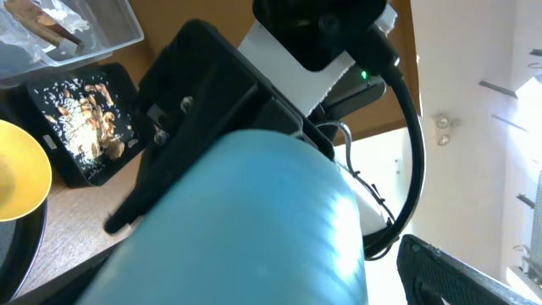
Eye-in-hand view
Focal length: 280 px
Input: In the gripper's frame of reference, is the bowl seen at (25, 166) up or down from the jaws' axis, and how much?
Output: 99 millimetres down
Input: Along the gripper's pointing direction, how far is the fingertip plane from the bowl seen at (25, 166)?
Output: ~237 millimetres
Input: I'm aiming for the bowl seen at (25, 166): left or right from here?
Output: Left
